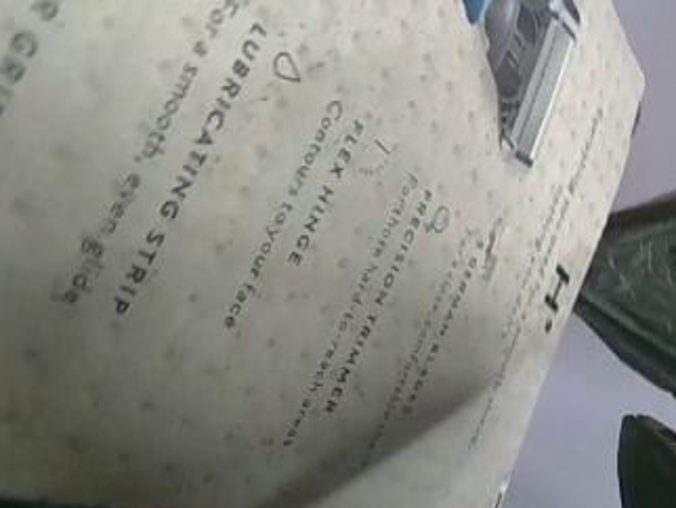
distance from point <74, 99> to the grey-faced pack at <166, 139> is roughly 1 centimetre
The grey-faced pack at <166, 139> sits 8 centimetres from the camera.
In the comparison between point <74, 99> and point <370, 238>, the closer to the camera is point <74, 99>.
Of the two, point <171, 374> and point <628, 404>, the farther is point <628, 404>.
Judging by eye, point <208, 187> is 9 centimetres from the camera.
Point <208, 187> lies at a distance from point <171, 374> of about 2 centimetres.
